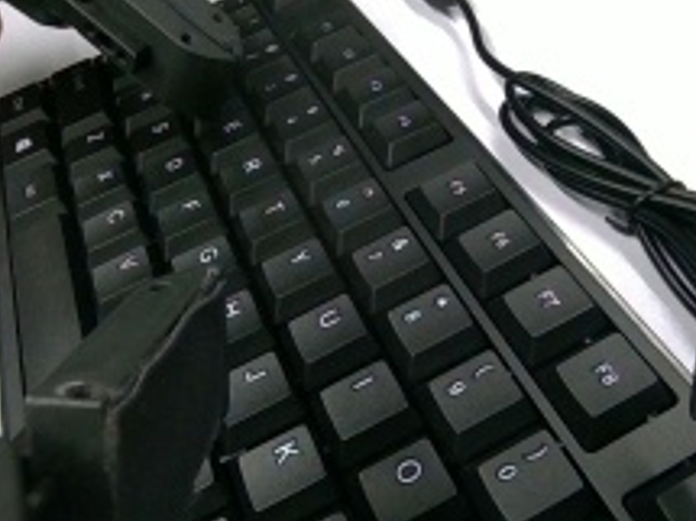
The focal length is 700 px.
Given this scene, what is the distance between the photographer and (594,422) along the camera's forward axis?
0.120 metres

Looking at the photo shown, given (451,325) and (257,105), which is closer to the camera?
(451,325)

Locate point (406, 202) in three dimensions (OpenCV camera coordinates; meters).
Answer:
(0.014, -0.014, 0.167)

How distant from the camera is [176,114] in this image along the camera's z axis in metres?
0.210

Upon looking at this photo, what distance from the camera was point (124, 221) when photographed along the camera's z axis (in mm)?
184

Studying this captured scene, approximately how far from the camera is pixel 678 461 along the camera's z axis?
0.115 metres

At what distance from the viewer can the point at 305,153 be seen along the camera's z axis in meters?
0.182

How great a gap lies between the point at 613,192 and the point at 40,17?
0.153 metres

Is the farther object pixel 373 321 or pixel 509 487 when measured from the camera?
pixel 373 321

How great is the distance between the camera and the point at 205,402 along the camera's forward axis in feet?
0.277

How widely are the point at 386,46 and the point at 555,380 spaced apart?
0.123 meters

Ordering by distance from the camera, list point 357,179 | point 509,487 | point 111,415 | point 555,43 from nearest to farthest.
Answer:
point 111,415 < point 509,487 < point 357,179 < point 555,43

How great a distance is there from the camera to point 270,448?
0.132m

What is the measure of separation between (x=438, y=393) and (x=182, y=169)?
10.0 centimetres

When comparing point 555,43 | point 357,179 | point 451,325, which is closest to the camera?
point 451,325

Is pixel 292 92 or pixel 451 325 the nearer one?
pixel 451 325

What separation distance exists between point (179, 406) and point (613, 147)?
0.461 ft

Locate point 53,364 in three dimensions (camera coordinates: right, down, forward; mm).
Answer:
(-66, 23, 161)

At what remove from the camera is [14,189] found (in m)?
0.207

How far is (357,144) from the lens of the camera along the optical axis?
0.607 ft

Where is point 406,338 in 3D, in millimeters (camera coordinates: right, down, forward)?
(12, 15, 139)

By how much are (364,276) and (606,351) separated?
5.3 cm

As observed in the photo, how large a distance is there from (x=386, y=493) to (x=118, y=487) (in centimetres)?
6.6
